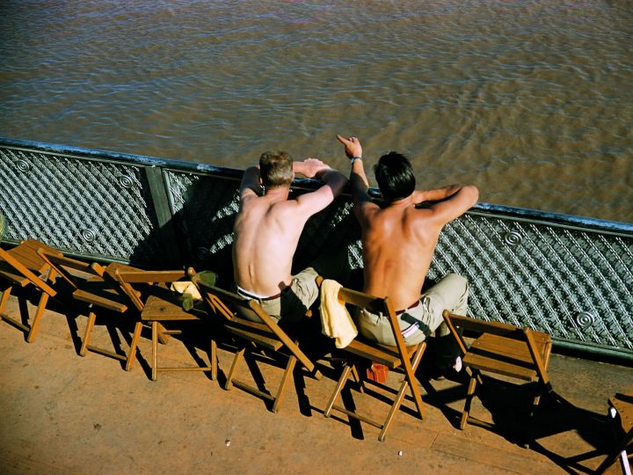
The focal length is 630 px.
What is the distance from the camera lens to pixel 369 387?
4.36 meters

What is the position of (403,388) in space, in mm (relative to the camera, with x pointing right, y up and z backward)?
(541, -933, -3894)

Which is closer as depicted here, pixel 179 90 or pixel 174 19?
pixel 179 90

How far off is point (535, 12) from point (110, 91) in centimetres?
885

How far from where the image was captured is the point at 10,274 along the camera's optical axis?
495cm

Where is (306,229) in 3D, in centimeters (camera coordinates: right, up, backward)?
(-8, 6, -482)

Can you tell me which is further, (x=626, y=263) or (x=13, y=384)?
(x=13, y=384)

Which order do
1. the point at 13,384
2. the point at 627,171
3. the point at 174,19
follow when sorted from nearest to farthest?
the point at 13,384
the point at 627,171
the point at 174,19

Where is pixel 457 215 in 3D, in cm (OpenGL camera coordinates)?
(88, 14, -392)

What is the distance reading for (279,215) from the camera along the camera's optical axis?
420 cm

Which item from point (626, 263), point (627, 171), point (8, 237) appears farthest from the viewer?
point (627, 171)

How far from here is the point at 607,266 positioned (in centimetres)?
397

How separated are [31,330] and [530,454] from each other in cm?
382

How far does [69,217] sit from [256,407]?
2.75 m

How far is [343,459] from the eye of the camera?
382 centimetres

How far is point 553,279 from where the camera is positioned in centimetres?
416

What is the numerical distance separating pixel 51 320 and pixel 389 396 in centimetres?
291

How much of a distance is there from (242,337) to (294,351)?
0.37 metres

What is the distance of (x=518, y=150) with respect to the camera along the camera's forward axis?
9138mm

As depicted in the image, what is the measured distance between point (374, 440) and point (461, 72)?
28.6 feet

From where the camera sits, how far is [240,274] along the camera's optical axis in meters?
4.27

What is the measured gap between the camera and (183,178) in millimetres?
5049

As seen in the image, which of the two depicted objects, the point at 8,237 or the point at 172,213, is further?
the point at 8,237
